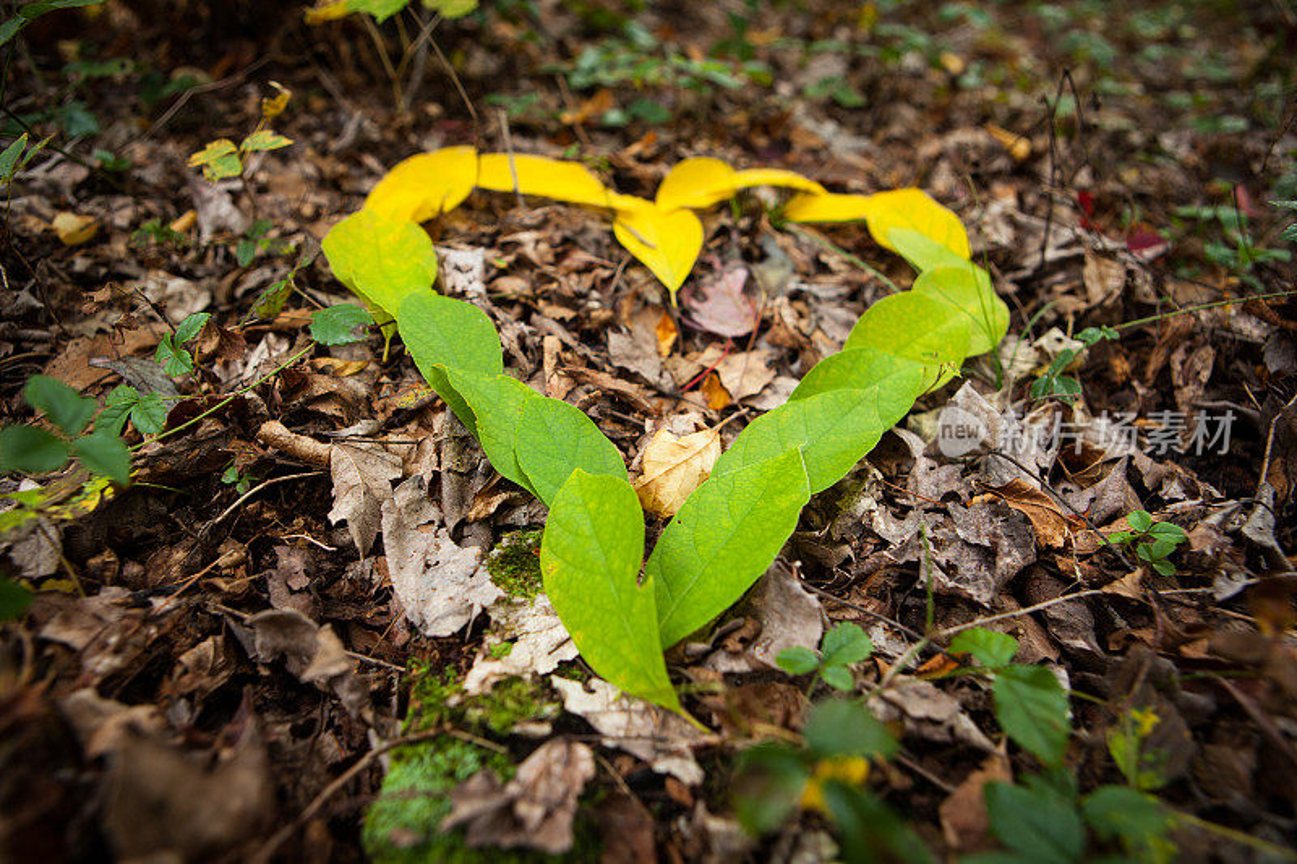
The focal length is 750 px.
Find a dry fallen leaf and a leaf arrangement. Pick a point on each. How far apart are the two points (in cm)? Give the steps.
Dry fallen leaf: at (432, 564), depth ≈ 45.9 cm
Leaf arrangement: at (590, 459), depth ≈ 46.3 cm
Difference in the image plane ≈ 11.7 cm
Depth difference = 46.3 - 45.9 = 0.4 cm
Straight-line distance = sqrt(difference in the image plane^2 + depth difference^2) = sqrt(11.7^2 + 0.4^2) = 11.7 cm
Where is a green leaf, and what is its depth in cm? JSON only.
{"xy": [605, 584], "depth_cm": 40.3}
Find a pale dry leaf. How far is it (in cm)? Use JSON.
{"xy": [636, 727], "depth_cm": 39.4}
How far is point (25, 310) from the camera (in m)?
0.570
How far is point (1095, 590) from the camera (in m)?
0.453
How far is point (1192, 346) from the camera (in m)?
0.615
